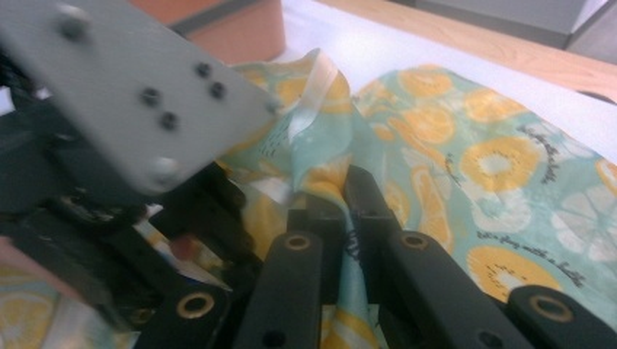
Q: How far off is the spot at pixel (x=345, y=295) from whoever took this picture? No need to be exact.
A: The spot at pixel (x=345, y=295) sits about 8 centimeters away.
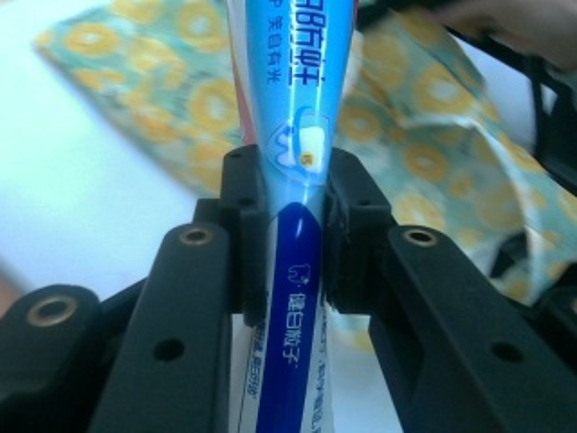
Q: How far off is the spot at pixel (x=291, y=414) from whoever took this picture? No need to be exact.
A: The spot at pixel (x=291, y=414) sits about 9 centimeters away.
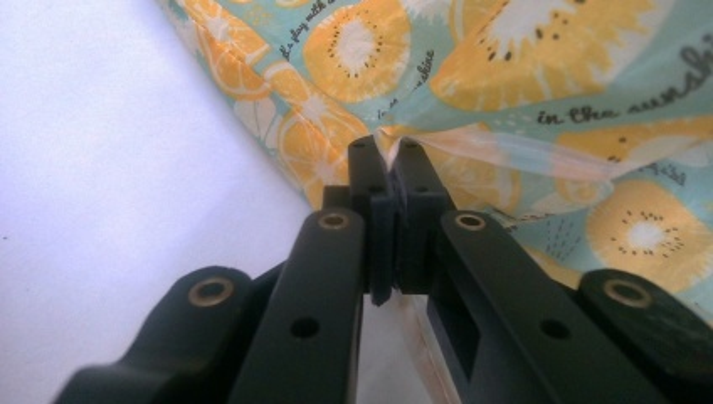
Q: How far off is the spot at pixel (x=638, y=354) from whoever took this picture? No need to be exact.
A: The spot at pixel (x=638, y=354) sits about 5 centimeters away.
